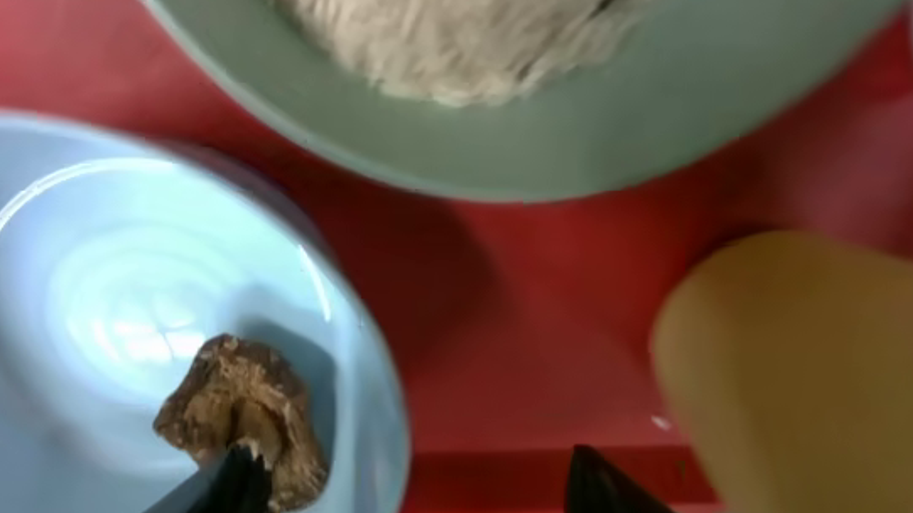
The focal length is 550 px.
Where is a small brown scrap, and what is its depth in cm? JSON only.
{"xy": [242, 422], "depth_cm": 11.7}
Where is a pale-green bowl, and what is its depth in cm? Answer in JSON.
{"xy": [552, 76], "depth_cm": 11.2}
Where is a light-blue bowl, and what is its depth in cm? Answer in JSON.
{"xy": [27, 313], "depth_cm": 12.4}
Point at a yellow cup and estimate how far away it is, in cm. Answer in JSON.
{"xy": [821, 380], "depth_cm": 9.8}
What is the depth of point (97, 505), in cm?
13.3
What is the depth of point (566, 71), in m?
0.112
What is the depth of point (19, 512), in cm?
12.3
